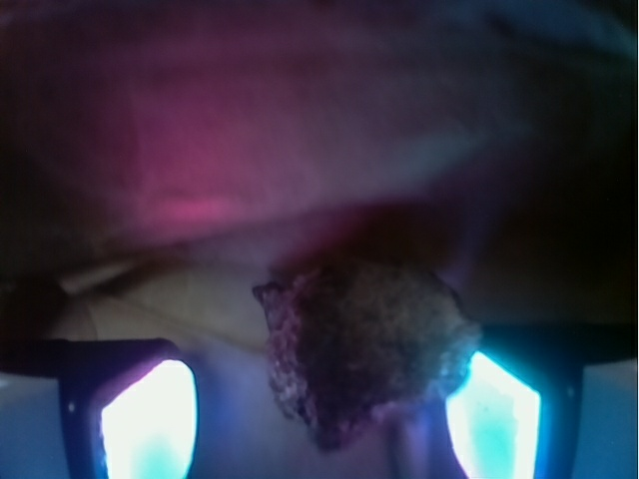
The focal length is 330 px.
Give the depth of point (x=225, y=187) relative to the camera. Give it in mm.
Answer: 111
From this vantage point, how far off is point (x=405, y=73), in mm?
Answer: 110
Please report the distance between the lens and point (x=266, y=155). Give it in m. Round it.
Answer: 0.11
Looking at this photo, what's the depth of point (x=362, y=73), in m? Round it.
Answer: 0.11
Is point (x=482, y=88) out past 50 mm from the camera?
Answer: Yes
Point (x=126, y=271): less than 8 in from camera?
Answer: Yes
